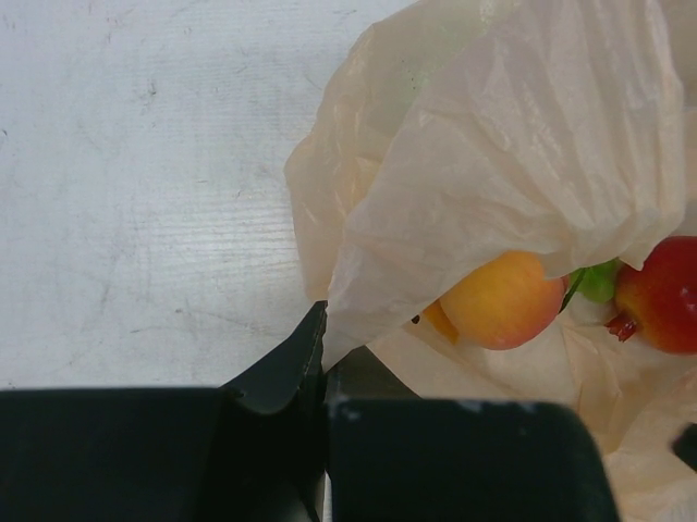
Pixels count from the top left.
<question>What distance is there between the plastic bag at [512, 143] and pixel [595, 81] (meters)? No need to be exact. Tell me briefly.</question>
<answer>A string stretched from the plastic bag at [512, 143] to pixel [595, 81] would measure 0.03 m.</answer>
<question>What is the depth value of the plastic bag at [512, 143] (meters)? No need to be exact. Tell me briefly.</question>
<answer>The range from the camera to the plastic bag at [512, 143] is 0.11 m.</answer>
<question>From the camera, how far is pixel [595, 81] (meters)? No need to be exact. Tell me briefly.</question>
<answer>Seen from the camera, pixel [595, 81] lies at a depth of 0.11 m.</answer>
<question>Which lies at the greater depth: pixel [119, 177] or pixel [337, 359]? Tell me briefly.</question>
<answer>Of the pair pixel [119, 177] and pixel [337, 359], the one farther out is pixel [119, 177].</answer>
